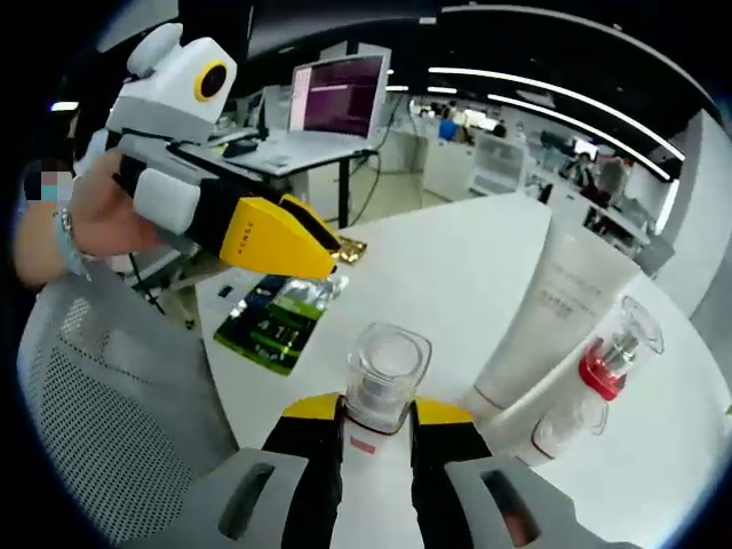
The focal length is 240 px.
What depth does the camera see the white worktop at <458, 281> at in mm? 352
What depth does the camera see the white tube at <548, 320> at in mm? 118
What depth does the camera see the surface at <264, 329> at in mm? 253
